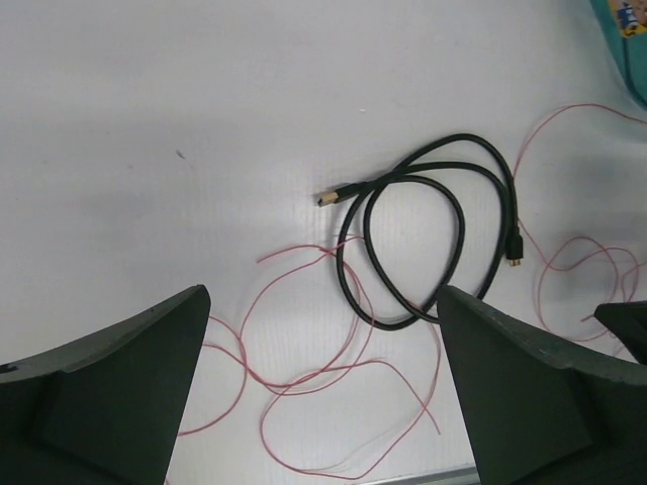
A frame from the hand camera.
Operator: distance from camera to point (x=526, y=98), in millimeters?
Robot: 323mm
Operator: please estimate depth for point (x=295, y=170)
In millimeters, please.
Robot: 289mm
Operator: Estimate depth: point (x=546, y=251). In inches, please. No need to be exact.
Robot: 14in
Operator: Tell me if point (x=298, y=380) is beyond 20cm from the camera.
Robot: yes
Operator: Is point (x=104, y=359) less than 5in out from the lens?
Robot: yes
